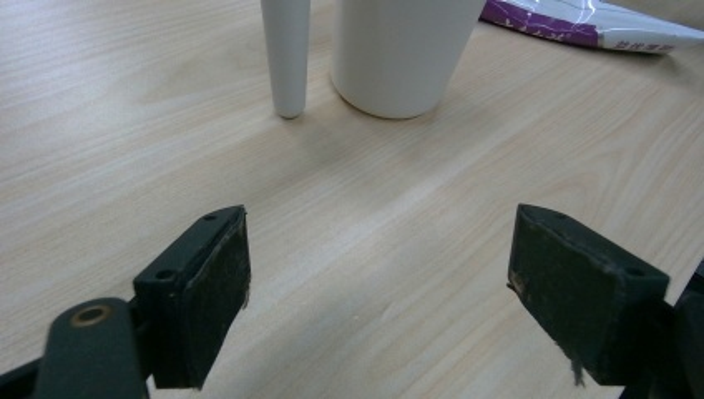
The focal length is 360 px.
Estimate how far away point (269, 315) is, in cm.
13.8
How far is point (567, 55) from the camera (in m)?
0.280
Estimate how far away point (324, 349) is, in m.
0.134
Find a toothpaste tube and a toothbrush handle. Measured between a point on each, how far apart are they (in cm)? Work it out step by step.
Toothpaste tube: at (580, 22), depth ≈ 27.3 cm
Toothbrush handle: at (291, 22), depth ≈ 15.0 cm
Gap across the image ≈ 20.9 cm
Depth gap = 27.3 − 15.0 = 12.3 cm
Straight-line distance = √(gap across the image² + depth gap²) = √(20.9² + 12.3²) = 24.3 cm
